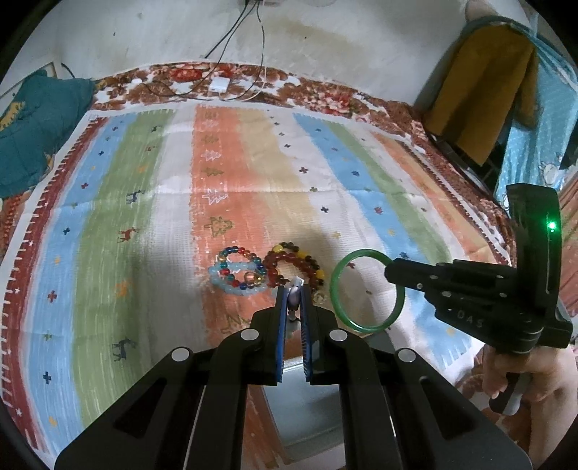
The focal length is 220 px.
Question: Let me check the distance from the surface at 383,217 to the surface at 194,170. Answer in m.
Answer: Around 0.396 m.

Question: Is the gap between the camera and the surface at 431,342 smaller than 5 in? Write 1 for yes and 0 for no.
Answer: 0

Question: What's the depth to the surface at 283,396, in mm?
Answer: Around 193 mm.

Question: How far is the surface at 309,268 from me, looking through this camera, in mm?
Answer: Around 313 mm.

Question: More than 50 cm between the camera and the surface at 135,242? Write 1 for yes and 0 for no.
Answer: 0

